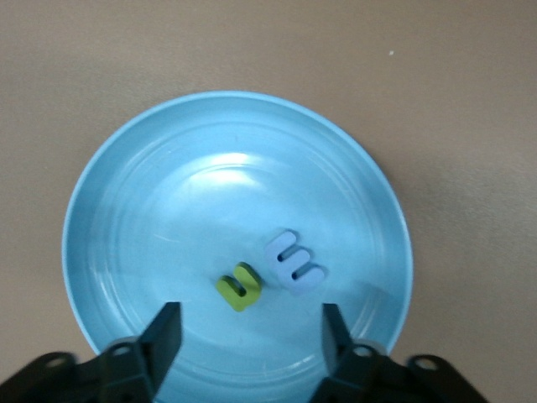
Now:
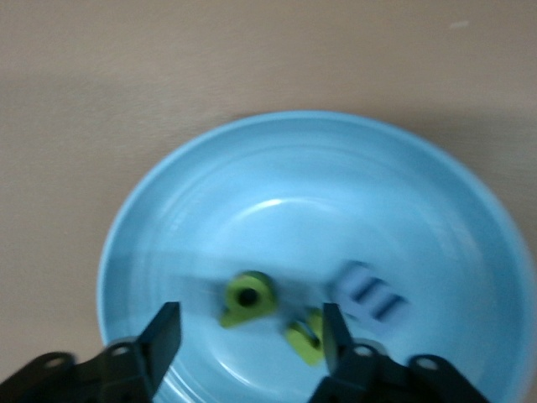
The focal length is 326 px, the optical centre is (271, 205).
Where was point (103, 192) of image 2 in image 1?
[85, 138]
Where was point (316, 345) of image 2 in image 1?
[242, 294]
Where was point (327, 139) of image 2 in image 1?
[275, 121]
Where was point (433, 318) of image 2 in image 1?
[342, 286]
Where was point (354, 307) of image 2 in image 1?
[278, 267]
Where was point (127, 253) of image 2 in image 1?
[95, 189]
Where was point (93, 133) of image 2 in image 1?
[86, 86]
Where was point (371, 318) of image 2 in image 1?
[290, 278]
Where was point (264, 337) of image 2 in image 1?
[201, 285]
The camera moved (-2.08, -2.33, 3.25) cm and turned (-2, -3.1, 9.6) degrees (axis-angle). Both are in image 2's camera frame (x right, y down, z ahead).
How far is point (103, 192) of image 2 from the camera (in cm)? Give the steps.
Same point in image 1: (85, 138)
Lens distortion: small
Without the rotation = (85, 138) rotated by (2, 3.1, -9.6) degrees = (97, 158)
Parallax in y = 158 - 192 = -34 px
Pixels from centre = 158 - 205 = -47 px
Depth = (focal length * move down - pixels from centre * move ahead) / parallax = (326 * (-2.33) - (-47) * 3.25) / (-34) = (-759.58 - (-152.75)) / (-34) = -606.83 / (-34) = 17.8 cm
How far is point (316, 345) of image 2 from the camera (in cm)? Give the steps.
Same point in image 1: (242, 294)
Lens distortion: small
Without the rotation = (242, 294) rotated by (2, 3.1, -9.6) degrees = (274, 284)
Parallax in y = 284 - 345 = -61 px
Pixels from centre = 284 - 205 = 79 px
Depth = (focal length * move down - pixels from centre * move ahead) / parallax = (326 * (-2.33) - 79 * 3.25) / (-61) = (-759.58 - 256.75) / (-61) = -1016.33 / (-61) = 16.7 cm
